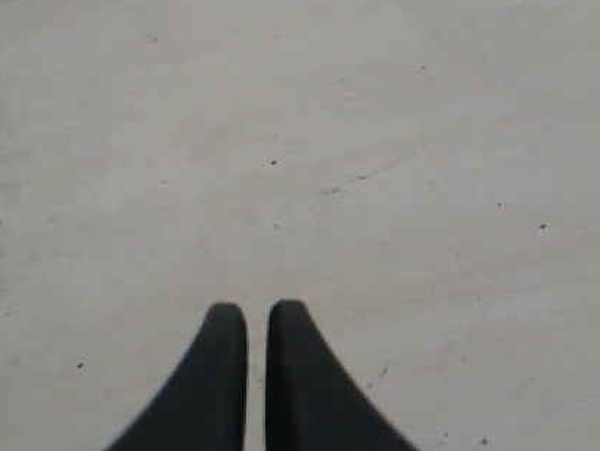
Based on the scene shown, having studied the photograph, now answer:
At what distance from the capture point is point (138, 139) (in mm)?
388

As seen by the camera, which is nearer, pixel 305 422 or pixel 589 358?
pixel 305 422

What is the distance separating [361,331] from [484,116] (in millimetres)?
131

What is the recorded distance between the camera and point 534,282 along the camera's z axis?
0.932 feet

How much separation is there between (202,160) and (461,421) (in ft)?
0.600

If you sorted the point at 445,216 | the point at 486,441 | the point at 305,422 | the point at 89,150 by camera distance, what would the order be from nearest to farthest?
the point at 305,422
the point at 486,441
the point at 445,216
the point at 89,150

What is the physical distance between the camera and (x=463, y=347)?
0.271 meters

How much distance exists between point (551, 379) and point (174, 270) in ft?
0.520

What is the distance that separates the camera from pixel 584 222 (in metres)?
0.298

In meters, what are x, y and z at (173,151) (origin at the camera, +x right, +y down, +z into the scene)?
(-0.068, -0.039, 0.376)

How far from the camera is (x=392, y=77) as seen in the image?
38.0cm

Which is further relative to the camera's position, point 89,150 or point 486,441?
point 89,150

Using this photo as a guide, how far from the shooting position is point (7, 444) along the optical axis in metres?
0.280

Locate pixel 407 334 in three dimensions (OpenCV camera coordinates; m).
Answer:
(0.041, 0.041, 0.279)

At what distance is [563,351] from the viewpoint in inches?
10.39

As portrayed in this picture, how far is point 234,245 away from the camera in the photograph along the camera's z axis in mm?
324

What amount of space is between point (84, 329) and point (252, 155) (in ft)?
0.387

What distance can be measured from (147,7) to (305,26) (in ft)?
0.414

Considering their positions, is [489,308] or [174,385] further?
[489,308]

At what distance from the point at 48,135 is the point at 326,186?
6.94 inches

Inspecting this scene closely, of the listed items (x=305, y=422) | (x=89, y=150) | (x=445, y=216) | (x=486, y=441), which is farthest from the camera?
(x=89, y=150)

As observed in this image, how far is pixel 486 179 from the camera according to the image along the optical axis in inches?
12.68

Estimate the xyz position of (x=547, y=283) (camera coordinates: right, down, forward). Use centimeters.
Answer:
(9.4, 2.2, 28.2)
